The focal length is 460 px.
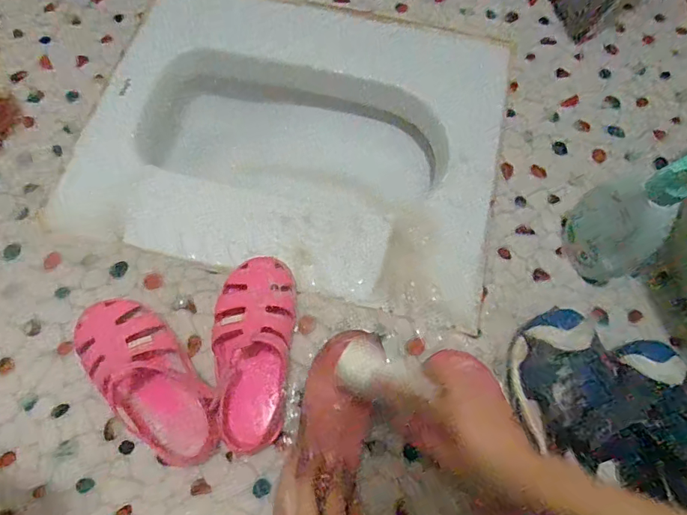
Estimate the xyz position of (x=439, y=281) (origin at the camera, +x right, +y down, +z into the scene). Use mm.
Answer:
(108, 27, 521)

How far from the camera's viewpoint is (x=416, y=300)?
512 mm

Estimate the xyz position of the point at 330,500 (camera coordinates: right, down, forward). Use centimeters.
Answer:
(-1.3, 23.3, 44.3)

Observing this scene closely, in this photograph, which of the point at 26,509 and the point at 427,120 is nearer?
the point at 26,509

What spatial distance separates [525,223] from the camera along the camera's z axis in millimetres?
543

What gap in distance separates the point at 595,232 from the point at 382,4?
420 mm

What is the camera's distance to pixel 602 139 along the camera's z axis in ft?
1.916

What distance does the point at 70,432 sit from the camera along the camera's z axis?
455 mm

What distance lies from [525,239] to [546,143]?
14.2 cm

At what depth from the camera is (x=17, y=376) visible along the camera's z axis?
475 mm

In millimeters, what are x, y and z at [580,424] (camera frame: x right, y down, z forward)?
(217, 152, 422)

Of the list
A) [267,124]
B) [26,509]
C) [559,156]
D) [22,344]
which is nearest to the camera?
[26,509]

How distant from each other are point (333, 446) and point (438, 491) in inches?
4.34

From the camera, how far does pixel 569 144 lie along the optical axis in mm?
583

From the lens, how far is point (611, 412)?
0.429 meters

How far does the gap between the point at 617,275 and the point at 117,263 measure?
55.4 centimetres

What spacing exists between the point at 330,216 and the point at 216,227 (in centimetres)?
13.6

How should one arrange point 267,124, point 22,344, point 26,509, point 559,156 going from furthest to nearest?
point 267,124 → point 559,156 → point 22,344 → point 26,509

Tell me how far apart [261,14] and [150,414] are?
0.536 m

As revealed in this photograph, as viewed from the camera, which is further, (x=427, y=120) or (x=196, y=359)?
(x=427, y=120)

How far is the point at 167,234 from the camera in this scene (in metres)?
0.529

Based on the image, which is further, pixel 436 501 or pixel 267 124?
pixel 267 124

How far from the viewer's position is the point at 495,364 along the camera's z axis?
484 millimetres
